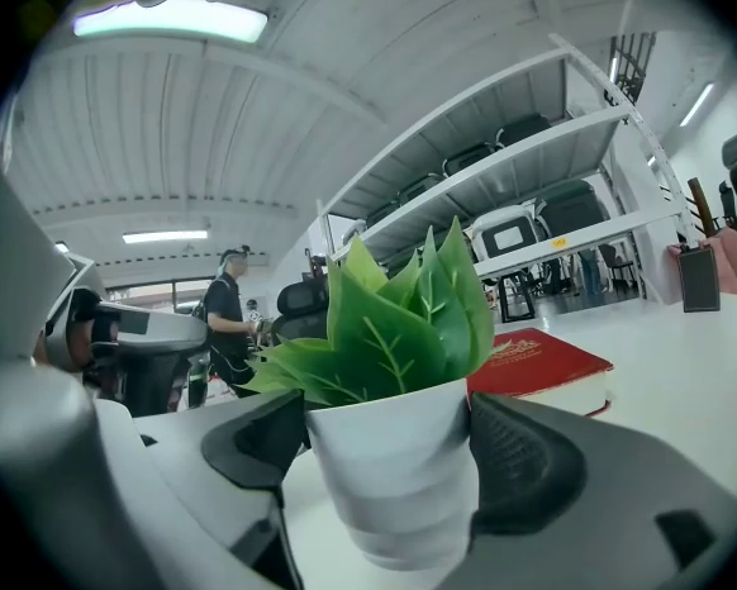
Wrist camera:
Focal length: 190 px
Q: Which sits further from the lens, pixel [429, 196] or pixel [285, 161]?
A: pixel [285, 161]
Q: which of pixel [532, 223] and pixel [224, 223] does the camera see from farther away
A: pixel [224, 223]
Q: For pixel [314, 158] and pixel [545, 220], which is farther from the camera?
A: pixel [314, 158]
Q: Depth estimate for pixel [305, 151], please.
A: 6.4 ft
